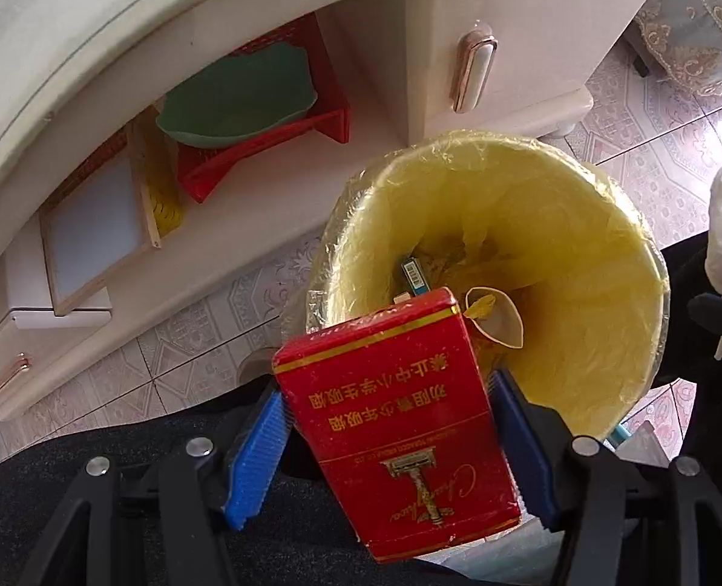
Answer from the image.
Work out which of the red pack near (397, 423) and point (633, 189) is closer to the camera.
The red pack near (397, 423).
What is the depth value of point (665, 183)?
469 millimetres.
distance camera point (152, 248)
341 millimetres.
Work out whether point (224, 198) or point (467, 514) is the more distant one.
Point (224, 198).
Taking depth into account, what's the distance between point (152, 248) and the red pack near (397, 423)?
340 millimetres.
Tell me how far it is between point (224, 198) and point (600, 181).
417 millimetres.
